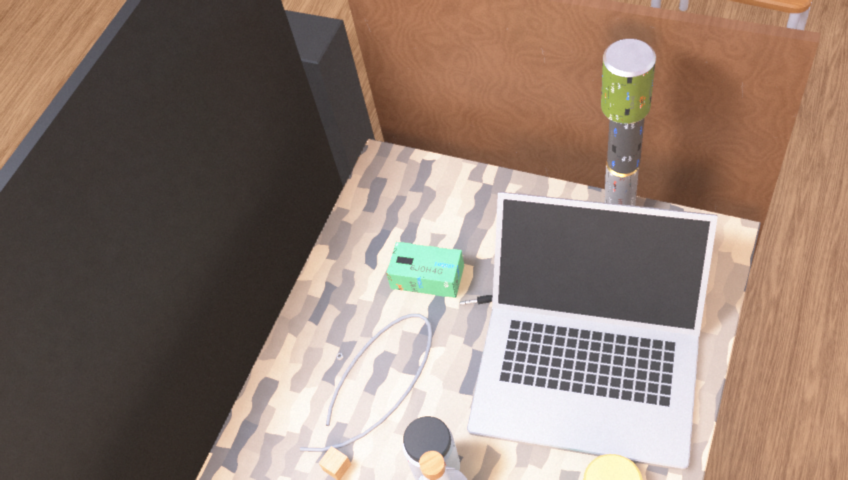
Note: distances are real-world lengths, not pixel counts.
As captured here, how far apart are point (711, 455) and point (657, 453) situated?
1.019 meters

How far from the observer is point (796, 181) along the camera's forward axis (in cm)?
272.4

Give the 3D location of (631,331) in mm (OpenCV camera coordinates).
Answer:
(333, 147, 1499)

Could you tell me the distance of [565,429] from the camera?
1422 mm

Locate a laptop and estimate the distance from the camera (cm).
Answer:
(594,328), 151.0 cm

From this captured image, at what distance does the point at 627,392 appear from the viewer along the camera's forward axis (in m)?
1.441

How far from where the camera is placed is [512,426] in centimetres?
143.5

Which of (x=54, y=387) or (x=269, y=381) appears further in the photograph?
(x=269, y=381)

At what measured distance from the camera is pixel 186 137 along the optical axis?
4.630 feet

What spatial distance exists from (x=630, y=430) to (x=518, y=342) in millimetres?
225

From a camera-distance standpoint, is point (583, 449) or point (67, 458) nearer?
point (67, 458)

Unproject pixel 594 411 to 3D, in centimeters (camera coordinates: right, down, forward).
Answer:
(26.1, 26.3, 143.2)

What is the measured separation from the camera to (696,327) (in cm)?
147.5

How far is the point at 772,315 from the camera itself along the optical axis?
249.8 centimetres

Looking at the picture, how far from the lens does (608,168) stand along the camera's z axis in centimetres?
153.6

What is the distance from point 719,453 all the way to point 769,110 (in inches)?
44.46

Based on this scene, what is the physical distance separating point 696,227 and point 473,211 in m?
0.423

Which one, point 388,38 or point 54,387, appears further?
point 388,38

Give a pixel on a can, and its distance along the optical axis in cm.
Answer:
(625, 146), 145.8 cm
